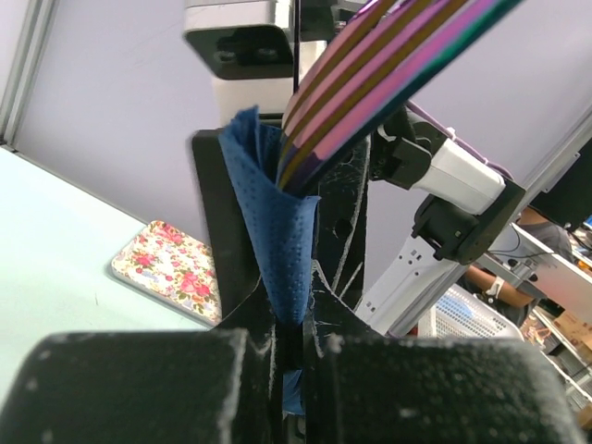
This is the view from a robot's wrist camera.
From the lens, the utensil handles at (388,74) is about 6 cm away.
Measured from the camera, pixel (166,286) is 65 cm away.
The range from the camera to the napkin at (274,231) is 8 cm.
